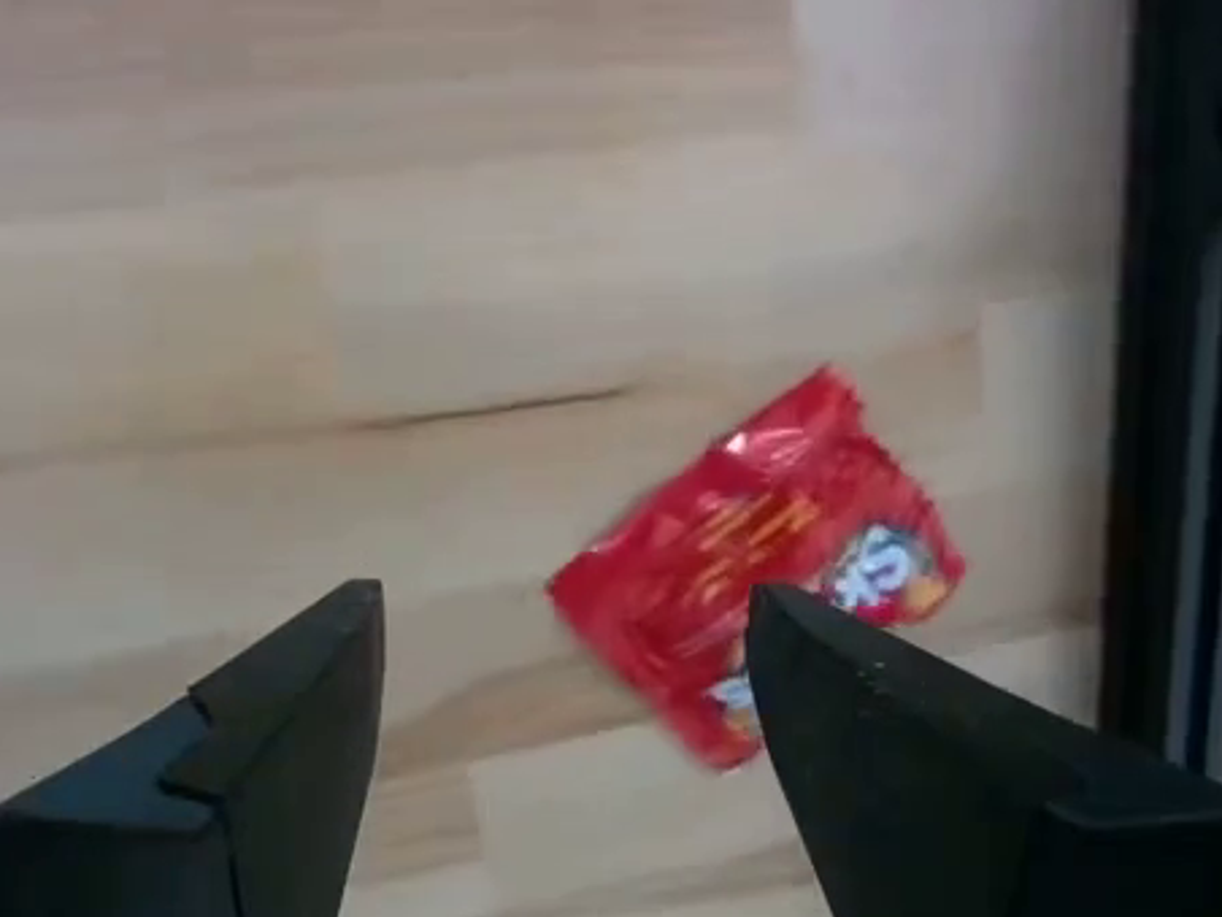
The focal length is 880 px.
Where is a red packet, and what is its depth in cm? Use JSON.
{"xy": [755, 563], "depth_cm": 19.9}
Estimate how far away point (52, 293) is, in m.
0.169
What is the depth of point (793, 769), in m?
0.095
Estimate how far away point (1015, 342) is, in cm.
20.7
